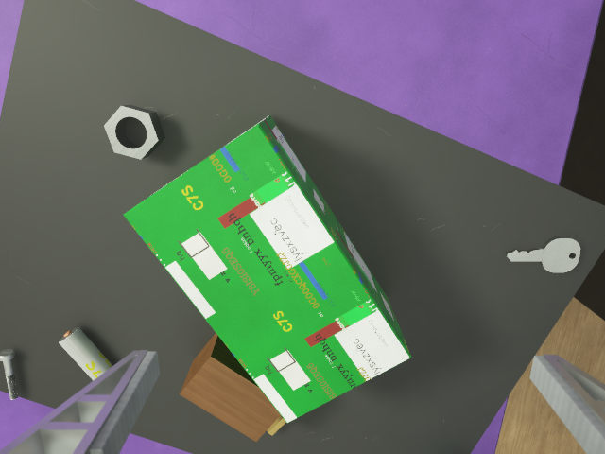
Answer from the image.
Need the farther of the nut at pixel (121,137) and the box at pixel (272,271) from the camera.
nut
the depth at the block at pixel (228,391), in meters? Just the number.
0.263
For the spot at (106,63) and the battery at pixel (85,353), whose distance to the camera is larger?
battery at pixel (85,353)
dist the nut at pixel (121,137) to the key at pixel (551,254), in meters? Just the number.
0.261
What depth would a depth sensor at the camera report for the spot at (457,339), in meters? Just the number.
0.291
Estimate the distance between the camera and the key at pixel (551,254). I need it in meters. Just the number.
0.270
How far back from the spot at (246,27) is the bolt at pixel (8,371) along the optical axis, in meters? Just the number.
0.055
